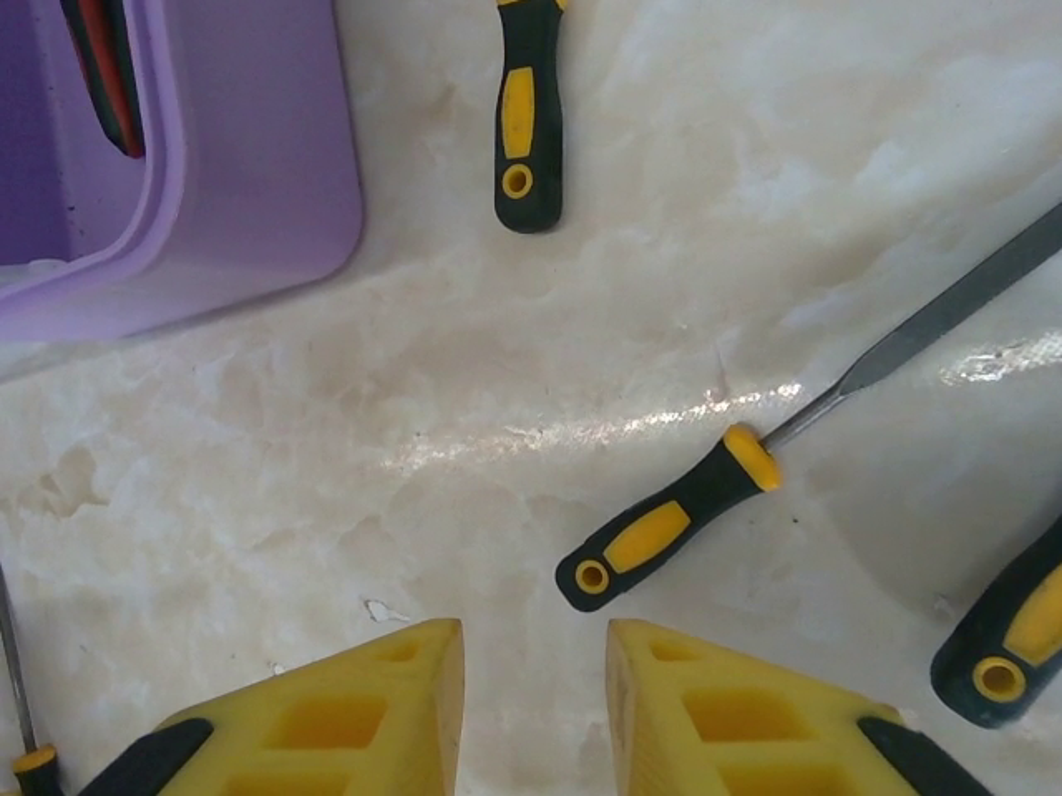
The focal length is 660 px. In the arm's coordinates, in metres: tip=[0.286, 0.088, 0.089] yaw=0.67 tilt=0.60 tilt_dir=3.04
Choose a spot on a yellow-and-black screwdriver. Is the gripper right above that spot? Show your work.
Yellow-and-black screwdriver: pixel (651, 531)
Going straight down, the gripper lands at: (657, 545)
Error right in the picture ~ -0.001 m
Error up in the picture ~ 0.003 m
Picture right, in the arm's axes = (cos(yaw), sin(yaw)) = (cos(0.67), sin(0.67)) = (0.784, 0.621)
Picture up, in the arm's axes = (-sin(yaw), cos(yaw)) = (-0.621, 0.784)
Move = error right * picture right + error up * picture up = -0.001 * (0.784, 0.621) + 0.003 * (-0.621, 0.784) = (-0.003, 0.002) m
Target = tip + move = (0.286, 0.088) + (-0.003, 0.002) = (0.283, 0.090) m
Length of the move = sqrt((-0.003)**2 + 0.002**2) = 0.004 m
Lined up (within 0.02 m)? 0.004 < 0.02, so yes
